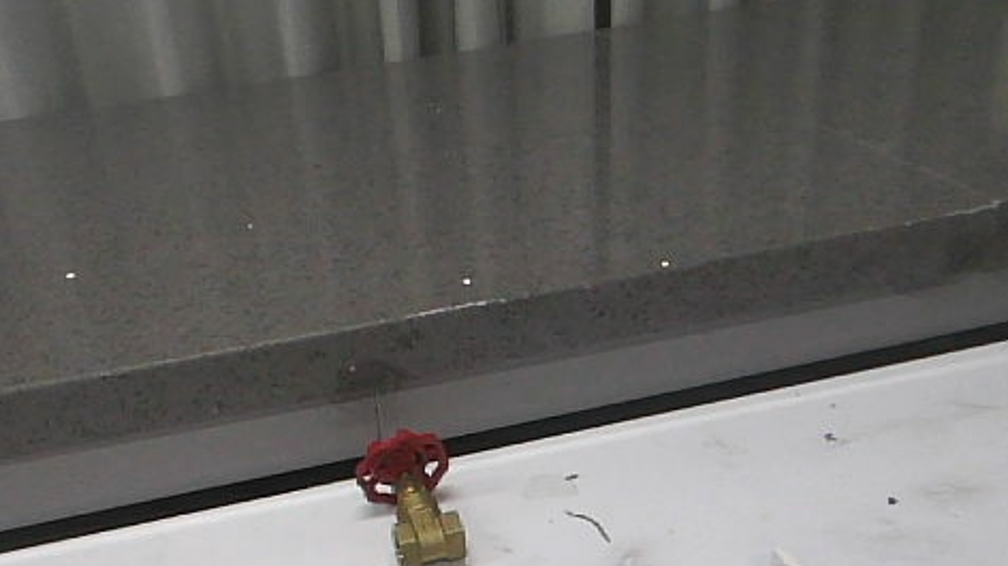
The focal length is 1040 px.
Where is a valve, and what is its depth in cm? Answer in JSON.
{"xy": [404, 466], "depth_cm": 55.8}
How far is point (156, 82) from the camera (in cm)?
108.9
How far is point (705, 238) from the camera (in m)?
0.61
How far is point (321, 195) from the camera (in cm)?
76.1
